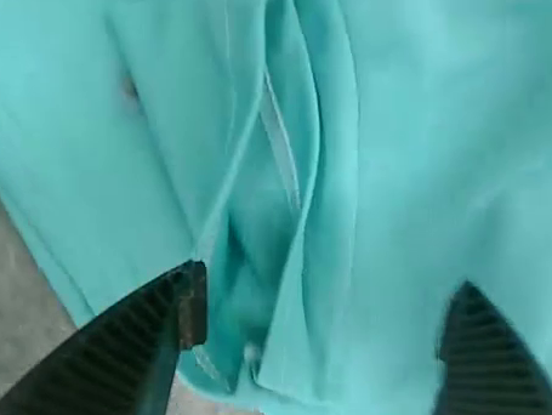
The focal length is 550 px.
Are the camera and point (134,74) separated by more than 7 cm?
a) No
b) Yes
Answer: b)
Tell me if point (426,91) is farther away than point (212,414).
a) Yes
b) No
Answer: b)
I'd like to know which is nearer the camera: point (23,175) or point (358,72).
a) point (23,175)
b) point (358,72)
Answer: b)
Estimate the camera's range to point (471,117).
a) 13.9 cm
b) 27.3 cm
Answer: a)
Tell me if point (221,357) is nearer to the camera than 20 cm.
a) Yes
b) No
Answer: a)
How much is the distance from point (221,357) to point (471,117)?
a) 9.1 cm
b) 5.8 cm
c) 14.4 cm
Answer: a)
How far apart, point to point, are point (426,91) and point (23,175)?
a) 19.3 cm
b) 33.1 cm
c) 11.2 cm
Answer: c)
